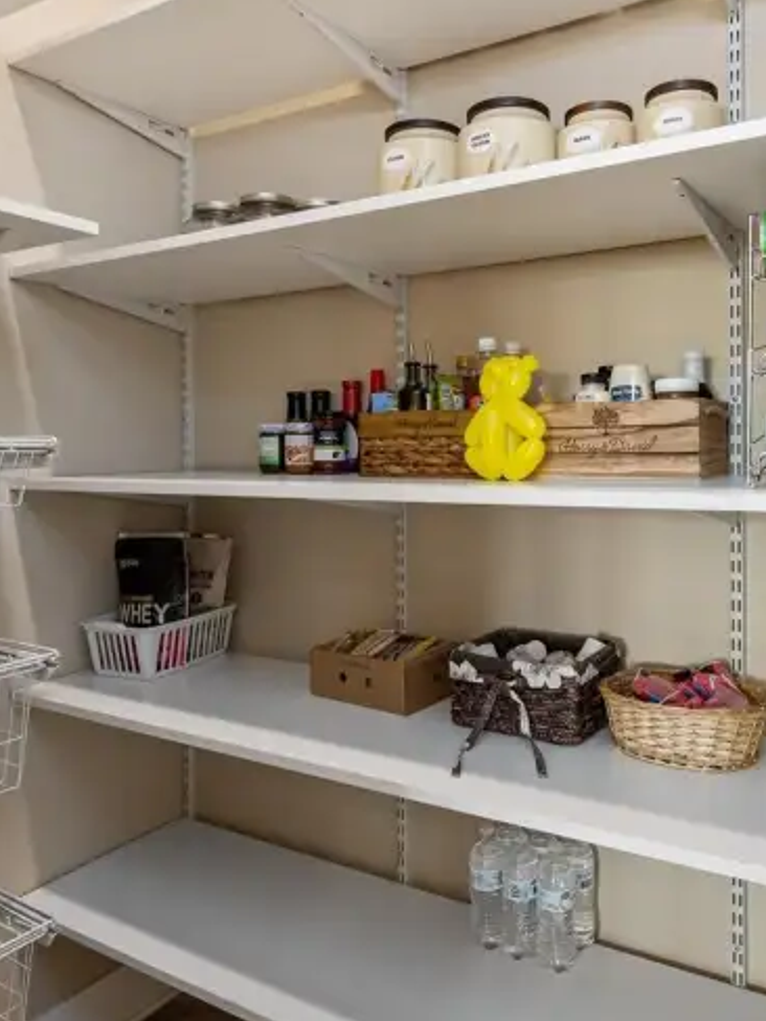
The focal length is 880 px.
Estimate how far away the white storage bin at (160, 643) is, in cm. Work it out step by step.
Edge pixels: (87, 652), (231, 638)
Real size ≈ 29.8 cm
Size in the image = √((231 - 87)² + (652 - 638)²) = 145 px
Depth = focal length × real size / size in the image = 880 × 29.8 / 145 = 180.9 cm
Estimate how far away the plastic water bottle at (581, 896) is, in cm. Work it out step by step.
Edge pixels: (580, 843), (587, 947)
Real size ≈ 18.6 cm
Size in the image = √((587 - 580)² + (947 - 843)²) = 104 px
Depth = focal length × real size / size in the image = 880 × 18.6 / 104 = 157.4 cm
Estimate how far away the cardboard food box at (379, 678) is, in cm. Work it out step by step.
Edge pixels: (309, 665), (449, 678)
Real size ≈ 25.6 cm
Size in the image = √((449 - 309)² + (678 - 665)²) = 141 px
Depth = focal length × real size / size in the image = 880 × 25.6 / 141 = 159.8 cm
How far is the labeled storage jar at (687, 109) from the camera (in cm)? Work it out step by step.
Edge pixels: (641, 115), (723, 115)
Real size ≈ 11.4 cm
Size in the image = 723 - 641 = 82 px
Depth = focal length × real size / size in the image = 880 × 11.4 / 82 = 122.3 cm
